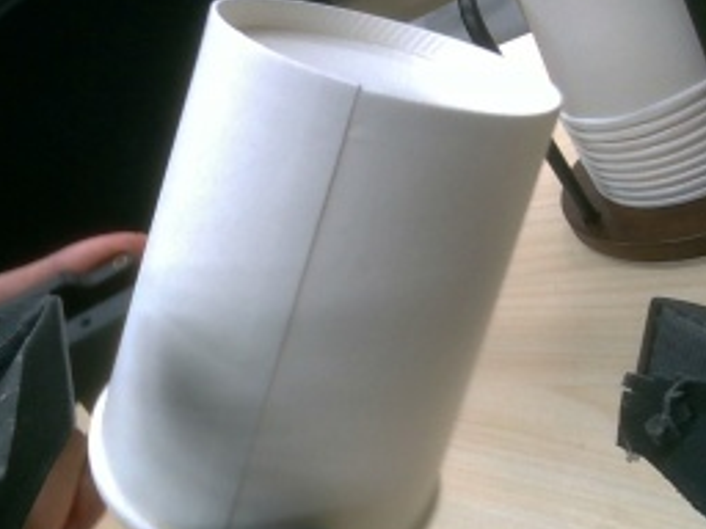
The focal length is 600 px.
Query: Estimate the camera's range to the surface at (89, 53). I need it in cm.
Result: 132.0 centimeters
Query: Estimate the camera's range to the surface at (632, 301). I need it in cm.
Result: 25.4 centimeters
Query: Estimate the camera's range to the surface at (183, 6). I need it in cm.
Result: 146.9 centimeters
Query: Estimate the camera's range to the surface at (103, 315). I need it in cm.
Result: 16.3 centimeters
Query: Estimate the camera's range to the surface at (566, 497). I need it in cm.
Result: 21.1 centimeters
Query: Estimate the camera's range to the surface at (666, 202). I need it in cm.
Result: 26.1 centimeters
